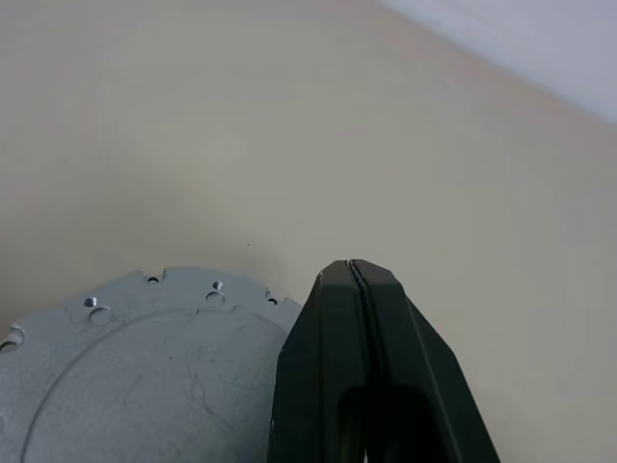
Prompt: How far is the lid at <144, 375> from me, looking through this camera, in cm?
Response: It's 7.7 cm away.

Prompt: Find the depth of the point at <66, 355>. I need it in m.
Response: Somewhere near 0.077 m.

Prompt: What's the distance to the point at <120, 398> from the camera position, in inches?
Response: Around 2.9 in.

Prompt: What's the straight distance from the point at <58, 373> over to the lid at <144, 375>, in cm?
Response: 1.6 cm

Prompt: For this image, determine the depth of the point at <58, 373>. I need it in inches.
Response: Maybe 2.9 in.

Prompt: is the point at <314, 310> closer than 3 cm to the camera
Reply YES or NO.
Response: NO.

